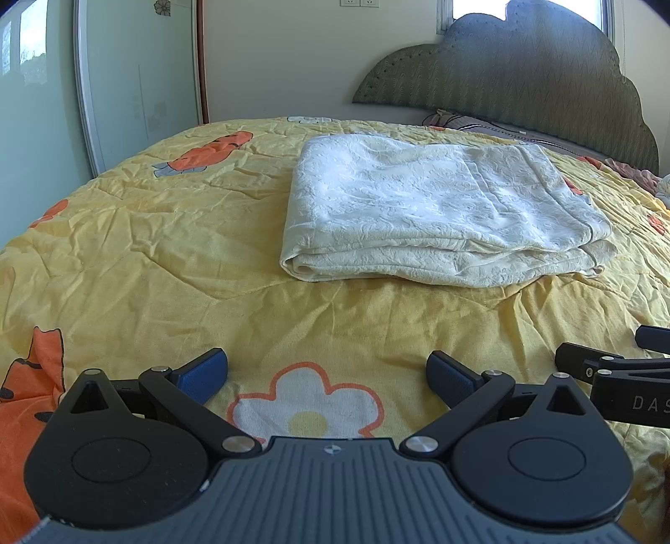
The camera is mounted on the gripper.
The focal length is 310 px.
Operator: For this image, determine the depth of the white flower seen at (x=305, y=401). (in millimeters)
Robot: Roughly 129 millimeters.
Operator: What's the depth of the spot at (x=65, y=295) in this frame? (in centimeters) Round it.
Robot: Close to 17 centimeters.
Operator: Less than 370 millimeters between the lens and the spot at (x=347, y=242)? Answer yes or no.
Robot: yes
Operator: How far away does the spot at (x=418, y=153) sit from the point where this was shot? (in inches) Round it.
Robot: The camera is 12 inches from the spot at (x=418, y=153).
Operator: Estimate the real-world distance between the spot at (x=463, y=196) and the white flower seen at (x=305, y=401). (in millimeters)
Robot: Just about 220 millimeters.
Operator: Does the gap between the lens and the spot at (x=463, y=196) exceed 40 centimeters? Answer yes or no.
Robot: no
